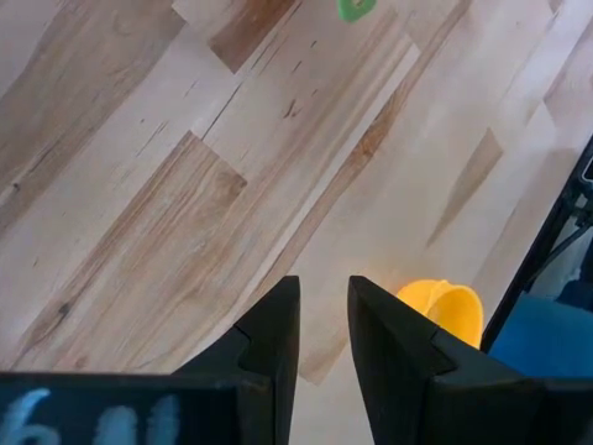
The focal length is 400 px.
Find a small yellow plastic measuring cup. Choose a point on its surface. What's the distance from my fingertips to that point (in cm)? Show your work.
Where the fingertips would meet: pixel (328, 295), depth ~ 11.0 cm
Small yellow plastic measuring cup: pixel (446, 302), depth ~ 29.1 cm
Ahead = object depth - fingertip depth = 29.1 - 11.0 = 18.1 cm
Right of the fingertips ~ 10.3 cm
Down from the fingertips ~ 3.7 cm
Total distance = sqrt(ahead**2 + right**2 + down**2) = sqrt(18.1**2 + 10.3**2 + 3.7**2) = 21.2 cm
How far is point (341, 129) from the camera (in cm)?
25.6
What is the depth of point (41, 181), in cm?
17.9
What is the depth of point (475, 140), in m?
0.323
